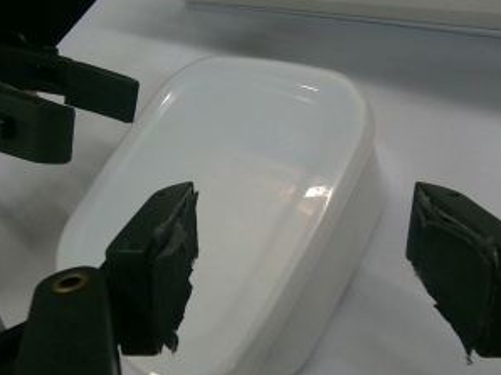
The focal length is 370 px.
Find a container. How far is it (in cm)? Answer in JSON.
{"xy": [253, 128], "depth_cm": 14.2}
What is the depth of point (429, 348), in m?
0.138
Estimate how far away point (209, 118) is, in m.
0.155
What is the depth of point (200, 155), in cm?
14.8
